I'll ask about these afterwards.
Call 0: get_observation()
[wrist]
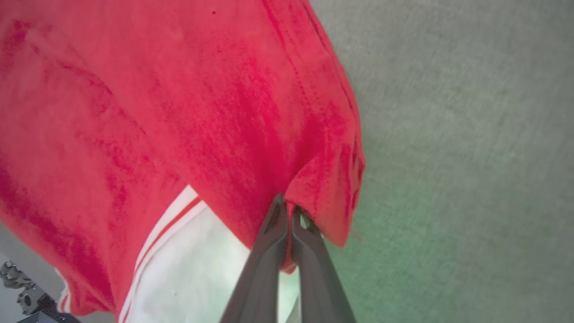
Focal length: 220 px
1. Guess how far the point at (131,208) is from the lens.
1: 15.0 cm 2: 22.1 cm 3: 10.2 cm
1: 15.0 cm
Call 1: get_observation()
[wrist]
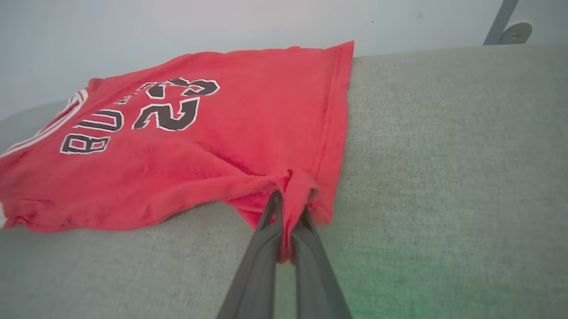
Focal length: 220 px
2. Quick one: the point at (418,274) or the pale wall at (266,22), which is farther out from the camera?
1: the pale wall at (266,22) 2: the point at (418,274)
1: the pale wall at (266,22)
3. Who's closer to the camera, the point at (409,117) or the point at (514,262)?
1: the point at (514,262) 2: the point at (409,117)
1: the point at (514,262)
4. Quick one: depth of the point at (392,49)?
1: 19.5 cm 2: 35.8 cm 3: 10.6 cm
2: 35.8 cm
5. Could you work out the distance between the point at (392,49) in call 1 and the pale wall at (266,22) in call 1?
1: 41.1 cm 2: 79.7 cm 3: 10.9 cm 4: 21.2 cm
4: 21.2 cm
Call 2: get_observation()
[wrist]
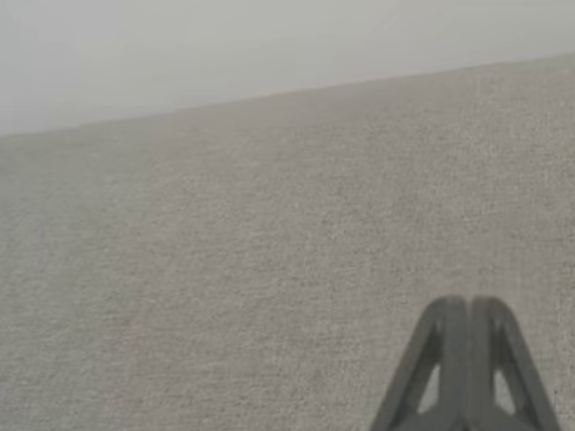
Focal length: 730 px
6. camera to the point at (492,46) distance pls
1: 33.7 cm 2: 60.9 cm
2: 60.9 cm
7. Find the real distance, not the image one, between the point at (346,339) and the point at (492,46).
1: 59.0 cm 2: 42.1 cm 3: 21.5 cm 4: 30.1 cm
2: 42.1 cm
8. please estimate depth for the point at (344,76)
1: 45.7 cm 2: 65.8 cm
2: 65.8 cm
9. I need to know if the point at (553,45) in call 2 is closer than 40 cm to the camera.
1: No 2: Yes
1: No
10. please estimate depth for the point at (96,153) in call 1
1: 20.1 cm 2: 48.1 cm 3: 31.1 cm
1: 20.1 cm
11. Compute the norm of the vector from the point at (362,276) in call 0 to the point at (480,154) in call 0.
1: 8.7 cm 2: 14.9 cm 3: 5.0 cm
1: 8.7 cm
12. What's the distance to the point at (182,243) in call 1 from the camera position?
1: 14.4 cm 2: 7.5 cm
1: 14.4 cm
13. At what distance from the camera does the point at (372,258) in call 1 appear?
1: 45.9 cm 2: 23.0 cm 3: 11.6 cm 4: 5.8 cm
3: 11.6 cm
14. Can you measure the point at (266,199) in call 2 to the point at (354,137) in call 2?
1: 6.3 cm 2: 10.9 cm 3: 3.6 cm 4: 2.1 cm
1: 6.3 cm
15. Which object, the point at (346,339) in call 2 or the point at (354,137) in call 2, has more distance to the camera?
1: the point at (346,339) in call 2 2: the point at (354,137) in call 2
2: the point at (354,137) in call 2
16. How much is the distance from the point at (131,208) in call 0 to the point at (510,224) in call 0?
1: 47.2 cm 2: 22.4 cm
2: 22.4 cm
